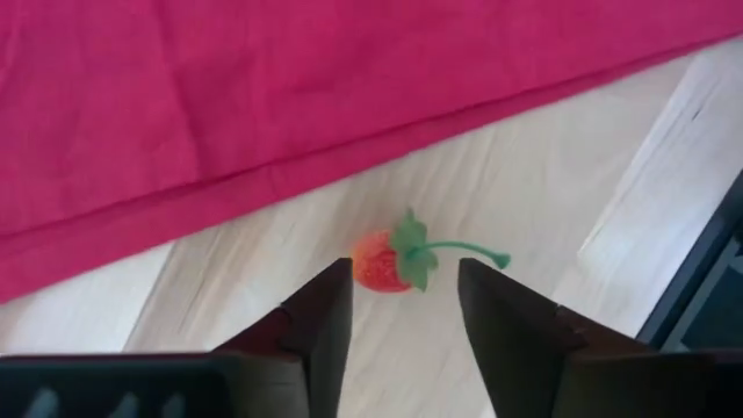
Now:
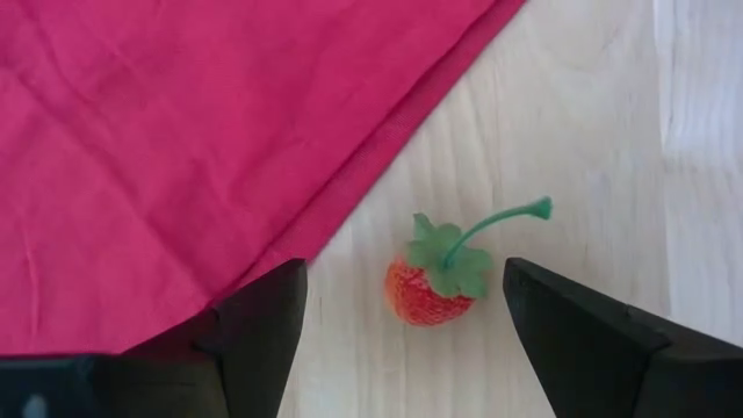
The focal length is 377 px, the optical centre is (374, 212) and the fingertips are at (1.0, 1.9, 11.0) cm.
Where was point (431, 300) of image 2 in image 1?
[387, 275]
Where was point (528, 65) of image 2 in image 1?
[542, 144]
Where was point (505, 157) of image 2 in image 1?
[485, 200]
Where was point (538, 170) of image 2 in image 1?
[501, 221]
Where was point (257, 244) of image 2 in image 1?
[265, 154]
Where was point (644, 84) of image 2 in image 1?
[597, 204]
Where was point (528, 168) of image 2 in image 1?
[494, 217]
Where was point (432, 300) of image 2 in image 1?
[388, 275]
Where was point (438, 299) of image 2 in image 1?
[392, 277]
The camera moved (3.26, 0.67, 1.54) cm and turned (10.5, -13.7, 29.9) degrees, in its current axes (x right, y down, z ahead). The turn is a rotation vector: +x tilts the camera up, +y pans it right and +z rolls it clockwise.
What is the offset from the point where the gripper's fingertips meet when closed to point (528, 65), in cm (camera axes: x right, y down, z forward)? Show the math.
Same point in image 1: (542, 144)
Lens distortion: small
With the camera's turn undone = (542, 144) rotated by (-10.5, 13.7, -29.9) degrees = (604, 101)
Parallax in x = 604 - 528 = 76 px
Pixels from centre = 604 - 374 = 230 px
Depth = (focal length · move right - pixels from centre · move ahead) / parallax = (377 · 3.26 - 230 · 1.54) / 76 = (1229.02 - 354.2) / 76 = 874.82 / 76 = 11.5 cm
Right of the camera = (x - centre x) · depth / focal length = (528 - 374) · 11.5 / 377 = 4.7 cm
Down from the camera = (y - centre y) · depth / focal length = (65 - 212) · 11.5 / 377 = -4.5 cm
Offset = (right, down, depth) - fingertips = (4.7, -4.5, 11.5) - (1.0, 1.9, 11.0) = (3.7, -6.4, 0.5) cm
Is that point where the fingertips would close? no
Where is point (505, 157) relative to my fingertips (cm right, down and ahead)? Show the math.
Same point in image 1: (485, 200)
Lens distortion: small
With the camera's turn undone = (485, 200) rotated by (-10.5, 13.7, -29.9) degrees = (582, 185)
Parallax in x = 582 - 505 = 77 px
Pixels from centre = 582 - 374 = 208 px
Depth = (focal length · move right - pixels from centre · move ahead) / parallax = (377 · 3.26 - 208 · 1.54) / 77 = (1229.02 - 320.32) / 77 = 908.7 / 77 = 11.8 cm
Right of the camera = (x - centre x) · depth / focal length = (505 - 374) · 11.8 / 377 = 4.1 cm
Down from the camera = (y - centre y) · depth / focal length = (157 - 212) · 11.8 / 377 = -1.7 cm
Offset = (right, down, depth) - fingertips = (4.1, -1.7, 11.8) - (1.0, 1.9, 11.0) = (3.1, -3.6, 0.8) cm
Is that point where the fingertips would close? no
